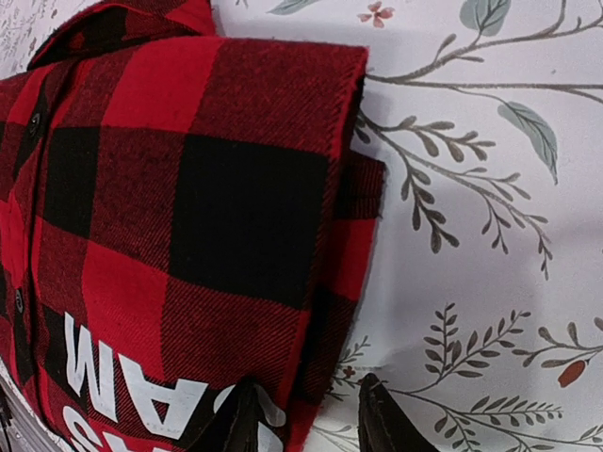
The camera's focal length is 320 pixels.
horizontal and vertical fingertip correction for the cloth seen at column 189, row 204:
31 mm to the left / 57 mm up
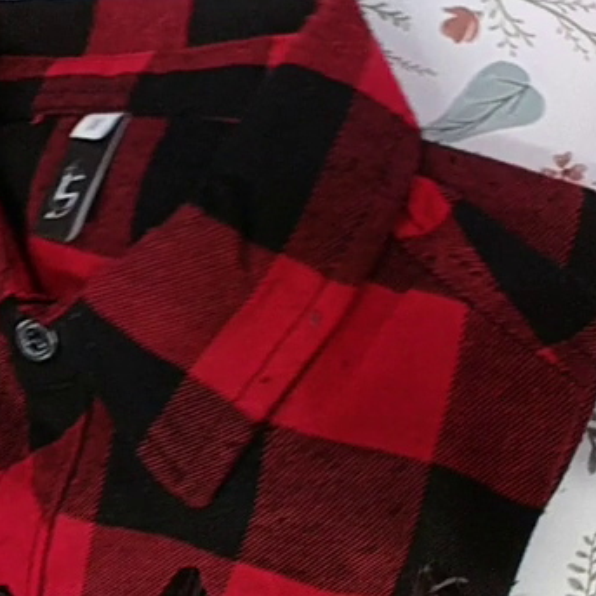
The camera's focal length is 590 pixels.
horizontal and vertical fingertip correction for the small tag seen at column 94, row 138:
56 mm to the left / 60 mm up
